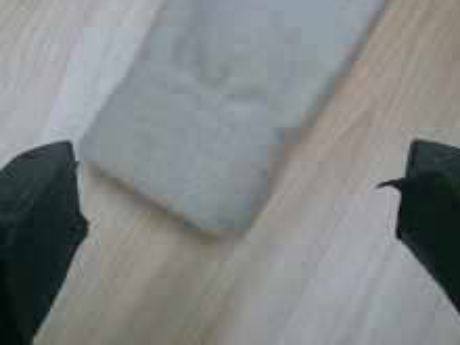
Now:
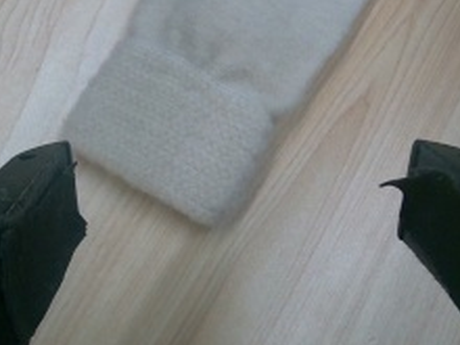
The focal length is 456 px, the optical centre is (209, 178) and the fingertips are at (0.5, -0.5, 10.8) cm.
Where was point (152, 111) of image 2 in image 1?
[165, 128]
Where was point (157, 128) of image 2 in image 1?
[171, 144]
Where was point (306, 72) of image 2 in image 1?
[311, 91]
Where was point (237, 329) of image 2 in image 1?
[245, 335]
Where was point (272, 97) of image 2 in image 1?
[279, 115]
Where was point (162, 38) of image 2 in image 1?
[175, 59]
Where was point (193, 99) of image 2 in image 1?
[204, 117]
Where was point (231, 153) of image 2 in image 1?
[239, 168]
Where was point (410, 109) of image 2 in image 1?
[411, 126]
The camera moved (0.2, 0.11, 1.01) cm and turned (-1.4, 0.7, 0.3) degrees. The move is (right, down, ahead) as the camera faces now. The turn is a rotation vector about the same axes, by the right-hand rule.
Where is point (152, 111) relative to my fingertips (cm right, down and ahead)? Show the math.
Match in image 1: (165, 128)
Lens distortion: small
With the camera's turn undone = (165, 128) rotated by (1.4, -0.7, -0.3) degrees = (159, 117)
Disparity in x = 159 - 152 = 7 px, too small to triangulate
Depth by eye ≈ 17.8 cm
Right of the camera = (x - centre x) * depth / focal length = (152 - 209) * 17.8 / 456 = -2.2 cm
Down from the camera = (y - centre y) * depth / focal length = (111 - 178) * 17.8 / 456 = -2.6 cm
Offset = (right, down, depth) - fingertips = (-2.2, -2.6, 17.8) - (0.5, -0.5, 10.8) = (-2.7, -2.1, 7.0) cm
Between the fingers? no
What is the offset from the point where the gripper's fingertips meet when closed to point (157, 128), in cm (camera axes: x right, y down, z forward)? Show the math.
Match in image 1: (171, 144)
Lens distortion: small
With the camera's turn undone = (171, 144) rotated by (1.4, -0.7, -0.3) degrees = (165, 133)
Disparity in x = 165 - 157 = 8 px, too small to triangulate
Depth by eye ≈ 17.6 cm
Right of the camera = (x - centre x) * depth / focal length = (157 - 209) * 17.6 / 456 = -2.0 cm
Down from the camera = (y - centre y) * depth / focal length = (128 - 178) * 17.6 / 456 = -1.9 cm
Offset = (right, down, depth) - fingertips = (-2.0, -1.9, 17.6) - (0.5, -0.5, 10.8) = (-2.5, -1.4, 6.8) cm
Between the fingers? no
